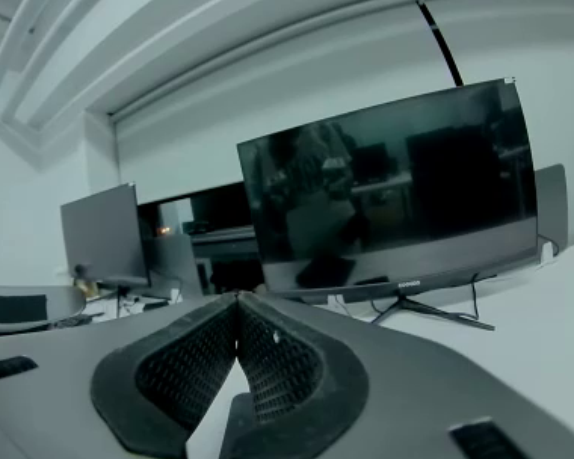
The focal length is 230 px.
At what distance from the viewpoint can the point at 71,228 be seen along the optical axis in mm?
736

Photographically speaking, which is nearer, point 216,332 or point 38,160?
point 216,332

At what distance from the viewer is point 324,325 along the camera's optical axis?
8.7cm

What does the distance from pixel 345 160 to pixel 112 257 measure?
818mm

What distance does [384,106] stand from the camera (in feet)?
1.249

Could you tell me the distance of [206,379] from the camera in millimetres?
86

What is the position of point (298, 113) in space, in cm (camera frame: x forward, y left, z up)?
(79.5, -5.5, 43.2)

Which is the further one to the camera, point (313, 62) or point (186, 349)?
point (313, 62)

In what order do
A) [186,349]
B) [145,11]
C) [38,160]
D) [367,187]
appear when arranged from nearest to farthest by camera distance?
1. [186,349]
2. [367,187]
3. [145,11]
4. [38,160]

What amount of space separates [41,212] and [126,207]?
4.202 ft

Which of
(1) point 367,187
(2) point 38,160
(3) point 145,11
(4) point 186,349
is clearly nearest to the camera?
(4) point 186,349

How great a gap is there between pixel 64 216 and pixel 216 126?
0.842 meters

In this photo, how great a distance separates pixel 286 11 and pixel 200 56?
419mm

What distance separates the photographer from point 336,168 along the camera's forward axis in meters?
0.427

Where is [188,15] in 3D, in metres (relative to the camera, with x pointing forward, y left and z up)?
(0.625, 0.379, 0.886)

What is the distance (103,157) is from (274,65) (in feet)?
3.461

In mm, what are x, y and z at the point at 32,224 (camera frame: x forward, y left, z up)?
(993, 1731, -60)

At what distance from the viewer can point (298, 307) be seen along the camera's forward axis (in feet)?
0.333

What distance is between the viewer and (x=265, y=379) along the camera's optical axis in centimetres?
9.2

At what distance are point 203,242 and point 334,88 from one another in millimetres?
906

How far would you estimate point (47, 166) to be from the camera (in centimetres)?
101.1

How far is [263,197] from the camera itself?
18.59 inches

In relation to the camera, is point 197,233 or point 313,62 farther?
point 197,233
